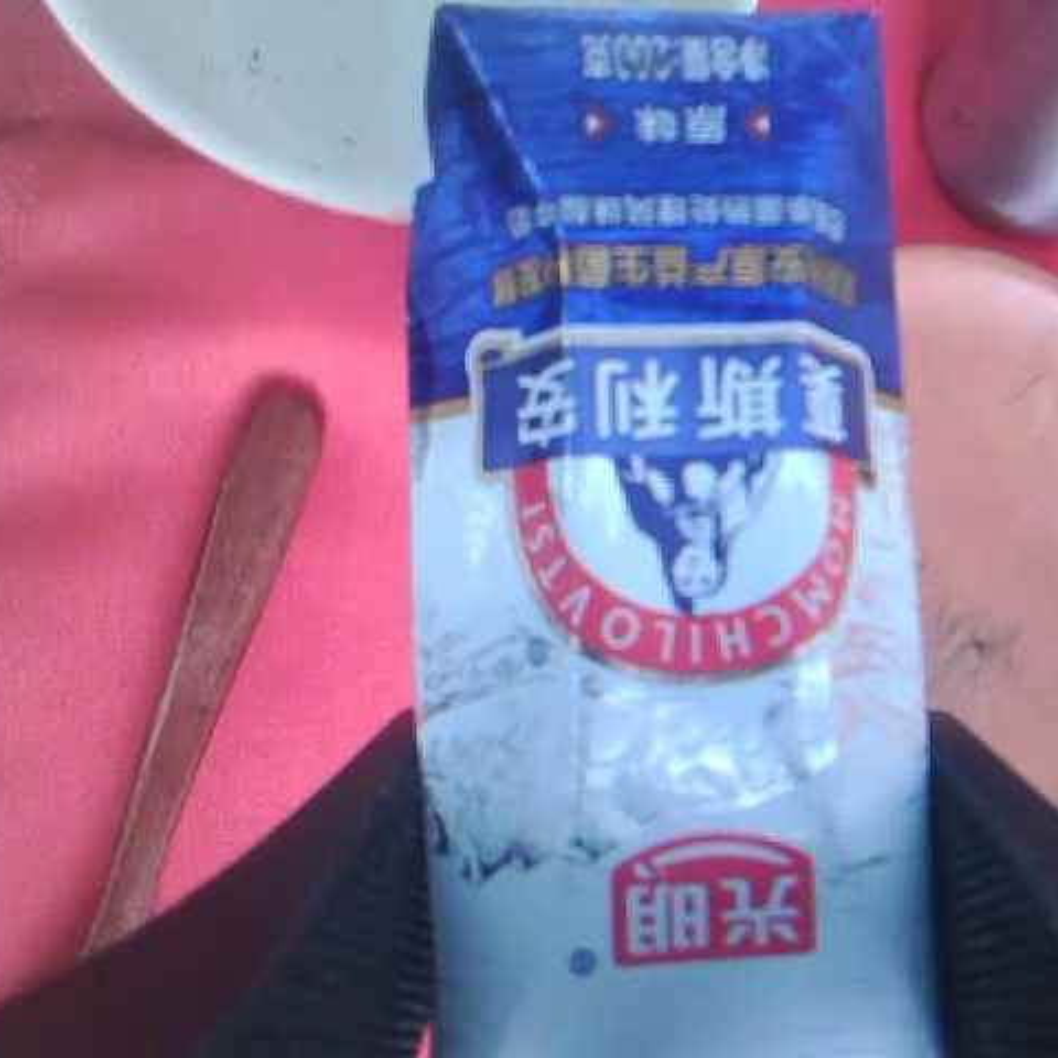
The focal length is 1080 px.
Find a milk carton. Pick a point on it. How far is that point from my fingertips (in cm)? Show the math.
Where the fingertips would meet: at (683, 791), depth ≈ 12.0 cm
Milk carton: at (666, 605), depth ≈ 9.2 cm
Ahead = object depth - fingertip depth = 9.2 - 12.0 = -2.8 cm
Right of the fingertips ≈ -0.2 cm
Down from the fingertips ≈ -2.4 cm
Total distance = √(ahead² + right² + down²) = √((-2.8)² + (-0.2)² + (-2.4)²) = 3.7 cm
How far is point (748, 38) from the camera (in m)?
0.10
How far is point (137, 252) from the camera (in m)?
0.21
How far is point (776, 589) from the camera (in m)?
0.09
